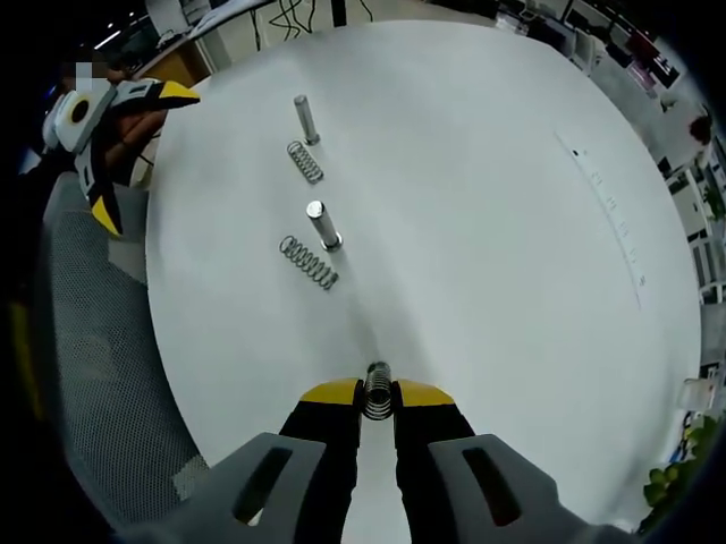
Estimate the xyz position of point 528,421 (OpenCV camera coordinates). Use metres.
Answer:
(0.142, 0.132, 0.156)

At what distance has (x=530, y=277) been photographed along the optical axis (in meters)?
0.184

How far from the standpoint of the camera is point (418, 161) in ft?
0.681

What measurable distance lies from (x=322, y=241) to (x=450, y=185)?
126 millimetres

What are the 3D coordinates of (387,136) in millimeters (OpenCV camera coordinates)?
(15, -143, 215)

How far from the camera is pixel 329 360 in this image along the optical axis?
0.171 m

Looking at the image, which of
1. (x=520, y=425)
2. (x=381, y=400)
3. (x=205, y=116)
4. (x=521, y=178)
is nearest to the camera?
(x=381, y=400)

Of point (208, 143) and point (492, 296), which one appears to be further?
point (208, 143)

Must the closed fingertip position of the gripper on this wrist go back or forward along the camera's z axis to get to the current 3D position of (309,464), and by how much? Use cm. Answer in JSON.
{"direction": "back", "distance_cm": 7.9}

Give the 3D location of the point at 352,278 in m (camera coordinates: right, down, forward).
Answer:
(-0.016, 0.001, 0.185)

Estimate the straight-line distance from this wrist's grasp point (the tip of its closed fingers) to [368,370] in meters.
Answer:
0.045

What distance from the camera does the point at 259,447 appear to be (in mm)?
50

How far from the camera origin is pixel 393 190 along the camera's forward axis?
200 mm

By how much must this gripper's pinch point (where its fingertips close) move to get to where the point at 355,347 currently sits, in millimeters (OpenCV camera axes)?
(-17, -9, 48)

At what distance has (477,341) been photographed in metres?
0.174

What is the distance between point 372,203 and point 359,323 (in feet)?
0.328

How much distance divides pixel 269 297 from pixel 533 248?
0.786ft

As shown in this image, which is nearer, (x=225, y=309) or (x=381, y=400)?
(x=381, y=400)

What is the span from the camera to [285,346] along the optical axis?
0.174 m

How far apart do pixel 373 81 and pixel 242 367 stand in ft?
1.176

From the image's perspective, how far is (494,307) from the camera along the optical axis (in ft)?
0.587

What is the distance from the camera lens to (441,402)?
8.3cm

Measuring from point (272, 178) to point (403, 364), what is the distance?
204 millimetres

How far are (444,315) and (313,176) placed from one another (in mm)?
166

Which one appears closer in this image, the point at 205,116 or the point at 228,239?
the point at 228,239

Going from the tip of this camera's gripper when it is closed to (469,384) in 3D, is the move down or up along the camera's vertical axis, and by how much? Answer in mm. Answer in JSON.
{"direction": "down", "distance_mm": 24}

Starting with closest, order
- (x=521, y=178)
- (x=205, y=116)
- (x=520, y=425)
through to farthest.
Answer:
(x=520, y=425)
(x=521, y=178)
(x=205, y=116)
